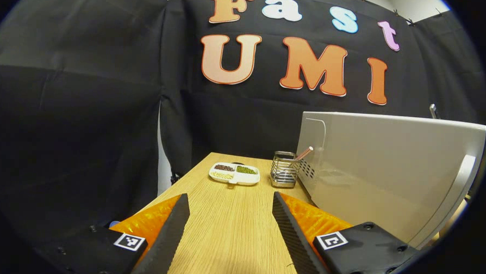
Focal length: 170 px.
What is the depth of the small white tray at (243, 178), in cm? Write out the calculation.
Real size ≈ 16.4 cm
Edges: (208, 171), (259, 176)
Size in pixels = √((259 − 208)² + (176 − 171)²) = 51 px
Depth = focal length × real size ÷ size in pixels = 170 × 16.4 ÷ 51 = 54.7 cm
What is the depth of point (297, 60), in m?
0.78
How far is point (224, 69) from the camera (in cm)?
85.1
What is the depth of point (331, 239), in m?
0.06
